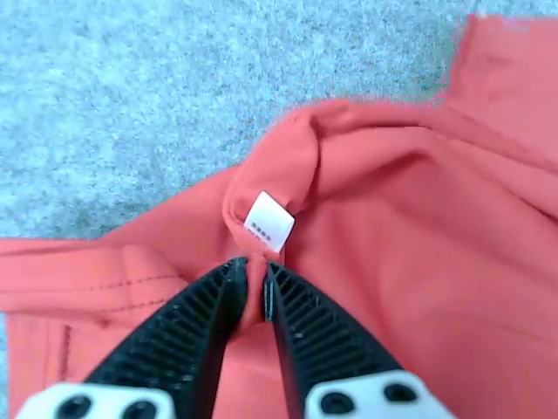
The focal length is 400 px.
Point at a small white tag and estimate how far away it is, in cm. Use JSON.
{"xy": [270, 223], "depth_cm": 13.6}
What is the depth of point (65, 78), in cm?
14.4
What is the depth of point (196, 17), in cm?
14.7
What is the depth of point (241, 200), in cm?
13.7
